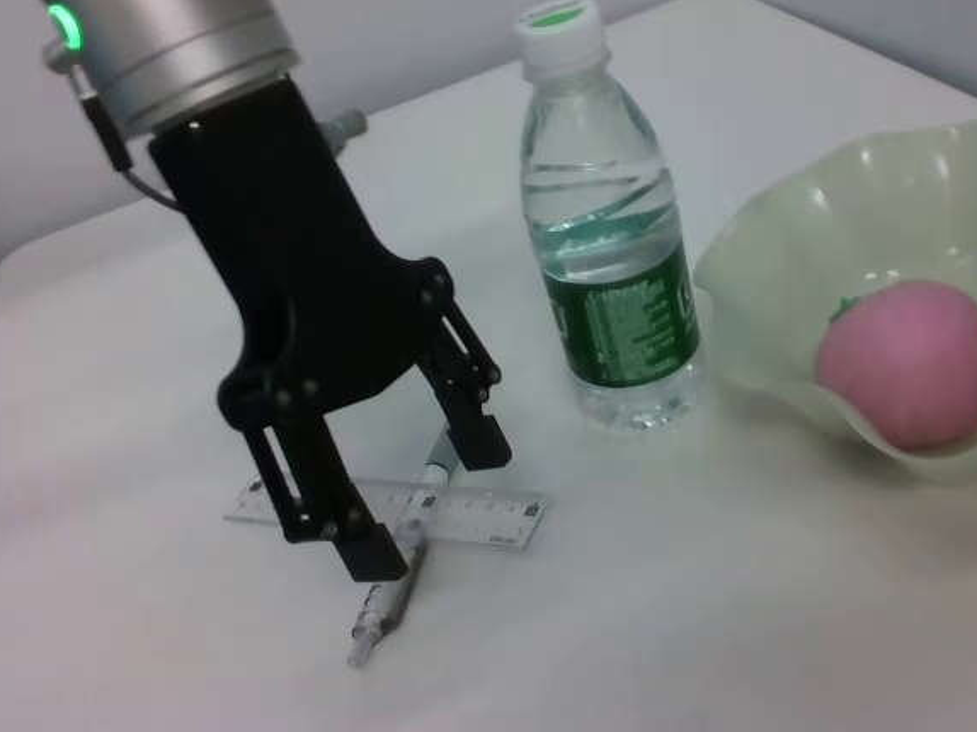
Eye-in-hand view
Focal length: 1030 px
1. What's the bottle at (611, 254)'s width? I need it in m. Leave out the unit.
0.058
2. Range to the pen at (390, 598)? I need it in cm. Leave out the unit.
39.0
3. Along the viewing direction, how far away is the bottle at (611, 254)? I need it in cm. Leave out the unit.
39.1
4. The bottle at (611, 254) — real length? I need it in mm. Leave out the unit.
179
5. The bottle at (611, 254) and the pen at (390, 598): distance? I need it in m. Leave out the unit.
0.155
